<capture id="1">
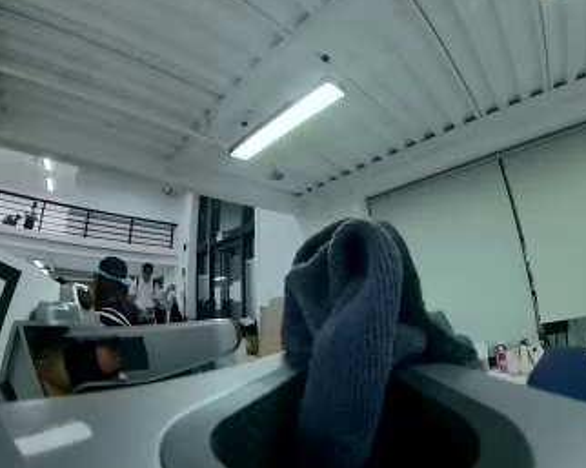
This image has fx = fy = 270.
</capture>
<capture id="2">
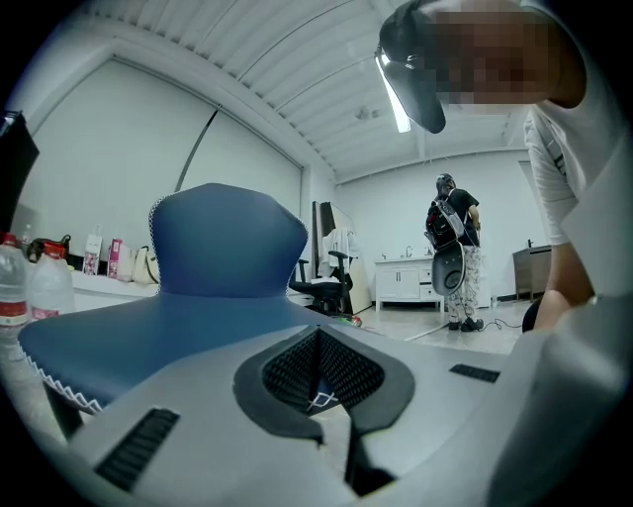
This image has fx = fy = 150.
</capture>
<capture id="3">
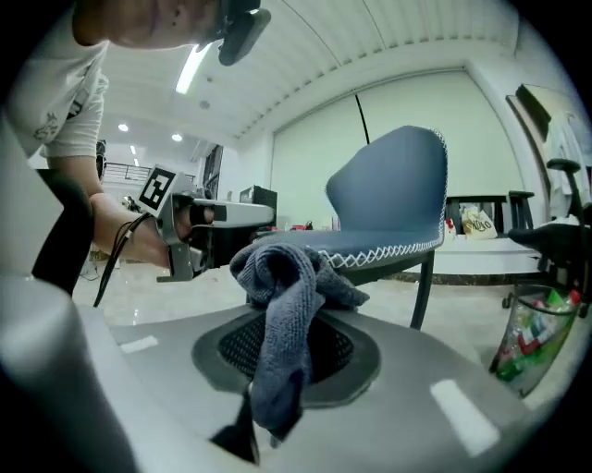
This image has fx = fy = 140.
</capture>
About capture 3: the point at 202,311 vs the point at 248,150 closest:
the point at 202,311
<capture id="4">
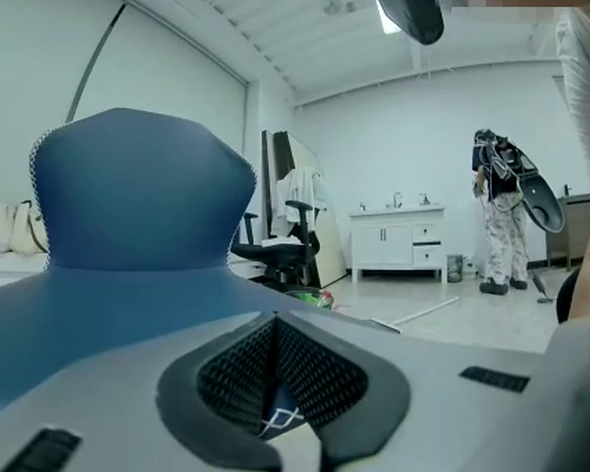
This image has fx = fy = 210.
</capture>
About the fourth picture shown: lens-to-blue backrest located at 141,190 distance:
0.34 metres
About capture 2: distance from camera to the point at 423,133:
1.77 metres
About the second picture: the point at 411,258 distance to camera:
2.07 metres
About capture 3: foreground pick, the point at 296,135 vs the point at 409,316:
the point at 409,316
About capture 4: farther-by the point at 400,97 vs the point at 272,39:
0.56 metres
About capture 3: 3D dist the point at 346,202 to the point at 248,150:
3.37 metres
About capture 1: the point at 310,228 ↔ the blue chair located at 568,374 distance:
3.63 metres
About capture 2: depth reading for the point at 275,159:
2.22 metres
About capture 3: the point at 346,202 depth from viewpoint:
0.52 metres
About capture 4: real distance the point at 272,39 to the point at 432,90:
2.36 metres
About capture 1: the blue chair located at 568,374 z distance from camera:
0.98 metres
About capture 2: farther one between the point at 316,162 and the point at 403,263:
the point at 316,162
